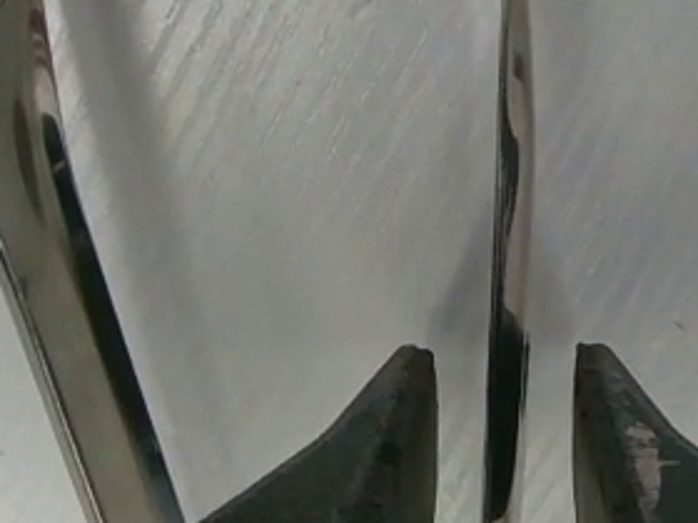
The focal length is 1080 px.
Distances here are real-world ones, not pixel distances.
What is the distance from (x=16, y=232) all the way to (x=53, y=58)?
0.080ft

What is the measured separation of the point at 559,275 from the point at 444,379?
2.3 cm

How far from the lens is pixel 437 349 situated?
157 mm

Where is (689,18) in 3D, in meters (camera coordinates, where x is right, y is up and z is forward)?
(0.045, 0.032, 0.138)

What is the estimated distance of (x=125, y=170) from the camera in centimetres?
15.4

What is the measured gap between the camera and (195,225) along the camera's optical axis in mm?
155

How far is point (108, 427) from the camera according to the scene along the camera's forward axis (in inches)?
6.48

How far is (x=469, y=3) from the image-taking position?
0.14 m

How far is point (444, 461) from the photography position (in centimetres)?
16.3

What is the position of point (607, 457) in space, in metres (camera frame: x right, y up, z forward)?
(0.025, -0.019, 0.102)

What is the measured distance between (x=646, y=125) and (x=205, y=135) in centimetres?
6.0

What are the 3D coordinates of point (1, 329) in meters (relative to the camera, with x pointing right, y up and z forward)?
(-0.049, -0.010, 0.163)

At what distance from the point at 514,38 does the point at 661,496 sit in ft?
0.24

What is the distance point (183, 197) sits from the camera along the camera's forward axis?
15.4 centimetres

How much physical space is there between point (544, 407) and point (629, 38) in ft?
0.18

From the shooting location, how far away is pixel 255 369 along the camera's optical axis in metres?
0.16

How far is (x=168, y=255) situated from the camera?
6.19 inches
